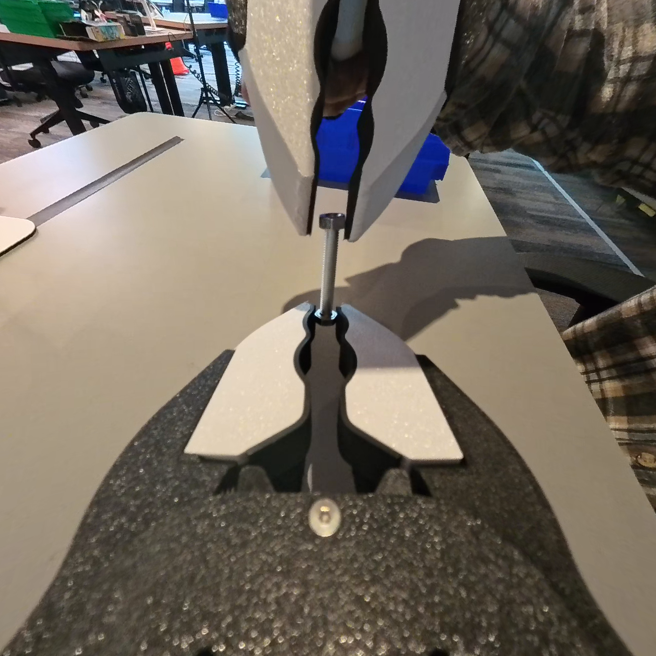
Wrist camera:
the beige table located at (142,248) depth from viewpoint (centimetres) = 31
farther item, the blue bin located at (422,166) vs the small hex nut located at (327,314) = blue bin
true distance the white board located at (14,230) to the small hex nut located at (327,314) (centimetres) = 40
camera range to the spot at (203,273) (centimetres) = 29
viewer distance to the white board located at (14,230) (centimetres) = 30
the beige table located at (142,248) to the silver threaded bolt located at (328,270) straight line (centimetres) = 29
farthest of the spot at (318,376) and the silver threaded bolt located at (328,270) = spot at (318,376)
